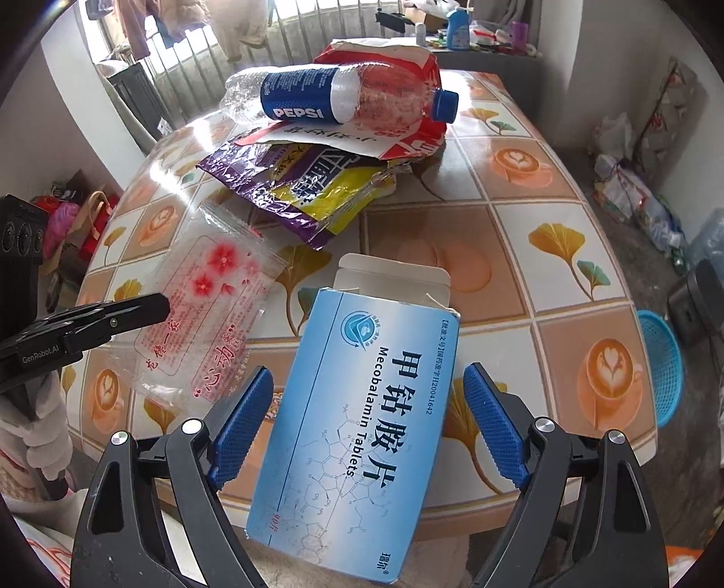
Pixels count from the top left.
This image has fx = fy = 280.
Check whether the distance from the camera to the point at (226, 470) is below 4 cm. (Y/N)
N.
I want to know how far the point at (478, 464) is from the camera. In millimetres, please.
115
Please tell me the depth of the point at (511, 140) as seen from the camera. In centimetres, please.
23.1
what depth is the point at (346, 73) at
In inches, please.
6.4
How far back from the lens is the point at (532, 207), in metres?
0.185
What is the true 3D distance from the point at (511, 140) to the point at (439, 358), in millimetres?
257
